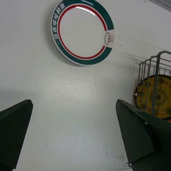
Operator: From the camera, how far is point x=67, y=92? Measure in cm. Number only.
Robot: 40.1
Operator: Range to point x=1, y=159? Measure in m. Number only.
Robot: 0.089
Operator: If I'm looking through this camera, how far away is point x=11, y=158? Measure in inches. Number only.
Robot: 4.0
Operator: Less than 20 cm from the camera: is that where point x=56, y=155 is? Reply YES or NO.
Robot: NO
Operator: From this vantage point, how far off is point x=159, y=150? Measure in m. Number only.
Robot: 0.071
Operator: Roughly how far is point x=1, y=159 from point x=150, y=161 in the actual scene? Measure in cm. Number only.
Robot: 9.4
